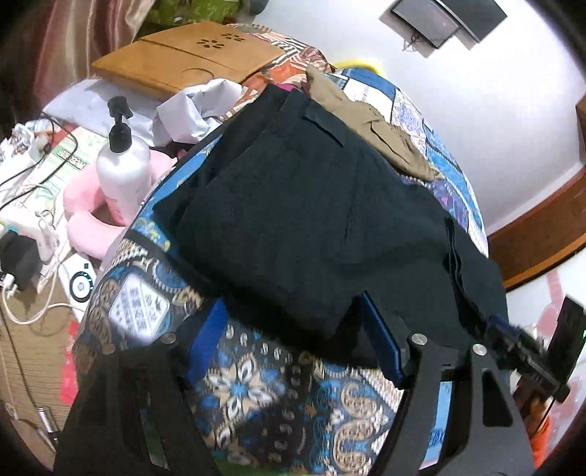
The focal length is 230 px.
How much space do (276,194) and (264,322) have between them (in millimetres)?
75

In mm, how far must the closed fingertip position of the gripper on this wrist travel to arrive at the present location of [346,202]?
83

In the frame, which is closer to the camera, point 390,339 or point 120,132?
point 390,339

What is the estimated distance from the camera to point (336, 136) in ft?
0.620

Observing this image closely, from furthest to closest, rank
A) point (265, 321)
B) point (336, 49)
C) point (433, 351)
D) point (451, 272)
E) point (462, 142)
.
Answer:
point (462, 142) > point (336, 49) > point (451, 272) > point (265, 321) > point (433, 351)

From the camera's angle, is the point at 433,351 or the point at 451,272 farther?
the point at 451,272

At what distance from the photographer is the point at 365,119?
0.399 metres

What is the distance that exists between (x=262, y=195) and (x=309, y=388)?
118 mm

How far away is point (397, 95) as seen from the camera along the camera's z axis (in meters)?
0.641

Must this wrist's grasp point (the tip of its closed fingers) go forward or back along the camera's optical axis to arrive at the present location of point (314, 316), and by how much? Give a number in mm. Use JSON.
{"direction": "back", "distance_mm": 25}

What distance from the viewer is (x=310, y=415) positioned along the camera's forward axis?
4.00 inches

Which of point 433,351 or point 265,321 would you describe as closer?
point 433,351

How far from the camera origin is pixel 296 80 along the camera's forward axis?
17.83 inches

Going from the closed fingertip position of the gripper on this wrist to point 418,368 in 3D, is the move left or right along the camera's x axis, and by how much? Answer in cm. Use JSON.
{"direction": "right", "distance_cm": 4.1}

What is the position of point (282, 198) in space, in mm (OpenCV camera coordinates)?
(-7, -22, 131)

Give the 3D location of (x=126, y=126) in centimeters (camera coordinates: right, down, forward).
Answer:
(-16.7, -11.1, 15.8)

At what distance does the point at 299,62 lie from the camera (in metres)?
0.720

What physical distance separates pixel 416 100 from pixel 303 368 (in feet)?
5.900

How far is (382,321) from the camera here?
0.085 meters

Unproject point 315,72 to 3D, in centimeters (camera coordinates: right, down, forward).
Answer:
(4.7, -35.0, 38.6)

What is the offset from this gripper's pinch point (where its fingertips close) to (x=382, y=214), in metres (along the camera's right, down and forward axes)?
(0.082, -0.056, 0.065)

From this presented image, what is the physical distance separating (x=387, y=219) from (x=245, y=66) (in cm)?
48.3

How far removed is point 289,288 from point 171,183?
0.097 m

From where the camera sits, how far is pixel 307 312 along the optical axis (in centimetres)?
10.6

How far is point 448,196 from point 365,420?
0.473 m

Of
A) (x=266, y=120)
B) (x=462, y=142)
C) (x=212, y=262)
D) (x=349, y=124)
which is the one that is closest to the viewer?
(x=212, y=262)

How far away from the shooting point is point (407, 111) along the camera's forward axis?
2.076ft
